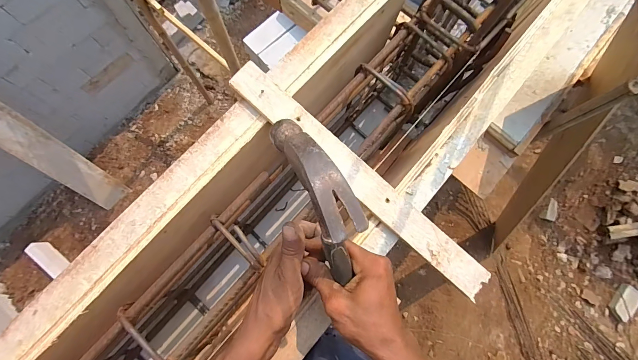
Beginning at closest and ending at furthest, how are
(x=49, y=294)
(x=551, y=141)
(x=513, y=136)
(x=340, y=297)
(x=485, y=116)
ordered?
(x=340, y=297) → (x=49, y=294) → (x=485, y=116) → (x=513, y=136) → (x=551, y=141)

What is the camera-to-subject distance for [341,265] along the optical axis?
11.30 inches

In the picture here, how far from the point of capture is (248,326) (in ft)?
0.985

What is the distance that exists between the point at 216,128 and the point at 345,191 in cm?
26.4

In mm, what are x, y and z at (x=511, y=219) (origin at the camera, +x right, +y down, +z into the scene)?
(1488, 302, 2444)

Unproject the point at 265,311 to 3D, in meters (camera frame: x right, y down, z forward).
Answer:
(-0.051, 0.123, 0.297)

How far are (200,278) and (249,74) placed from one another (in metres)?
0.422

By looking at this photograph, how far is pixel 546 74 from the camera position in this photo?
1.463m

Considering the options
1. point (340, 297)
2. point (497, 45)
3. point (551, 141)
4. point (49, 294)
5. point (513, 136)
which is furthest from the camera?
point (551, 141)

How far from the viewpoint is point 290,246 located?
30.4cm

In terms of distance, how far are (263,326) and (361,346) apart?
0.091 metres

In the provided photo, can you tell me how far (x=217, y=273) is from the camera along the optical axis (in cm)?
64.9

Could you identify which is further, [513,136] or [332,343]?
[513,136]

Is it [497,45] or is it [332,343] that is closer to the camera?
[332,343]

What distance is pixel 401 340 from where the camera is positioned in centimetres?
28.2

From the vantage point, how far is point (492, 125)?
139.2cm

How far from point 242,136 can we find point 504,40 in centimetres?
47.7

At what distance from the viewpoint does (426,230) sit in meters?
0.386

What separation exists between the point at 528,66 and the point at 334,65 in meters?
0.275

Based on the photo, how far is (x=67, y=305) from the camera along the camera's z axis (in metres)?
0.357

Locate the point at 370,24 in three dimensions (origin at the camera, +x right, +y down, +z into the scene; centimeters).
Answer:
(7.7, -23.2, 47.3)

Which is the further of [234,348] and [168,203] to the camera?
[168,203]

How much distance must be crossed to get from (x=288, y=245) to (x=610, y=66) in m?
1.685
